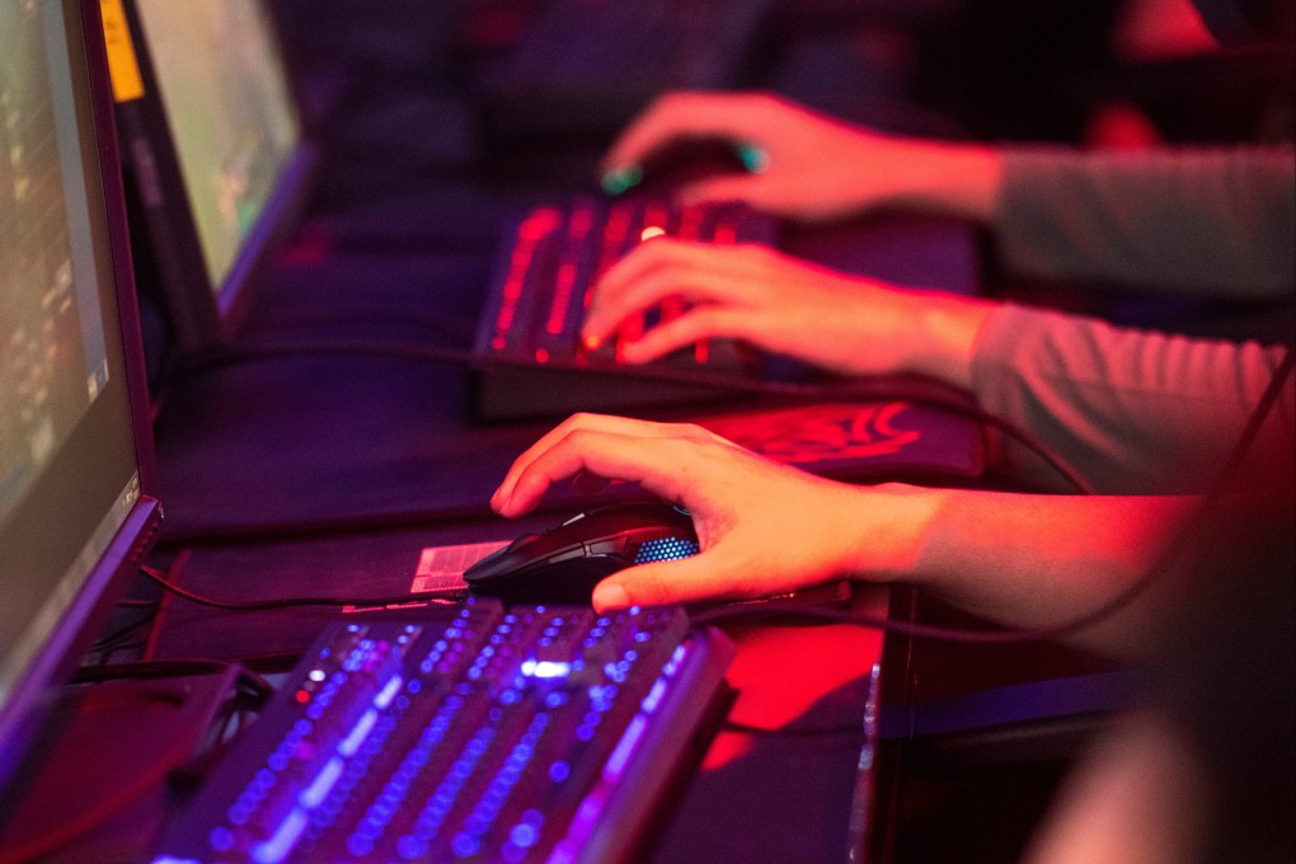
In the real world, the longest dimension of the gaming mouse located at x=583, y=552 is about 0.4 ft.
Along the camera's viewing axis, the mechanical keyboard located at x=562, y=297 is 4.4 ft out.
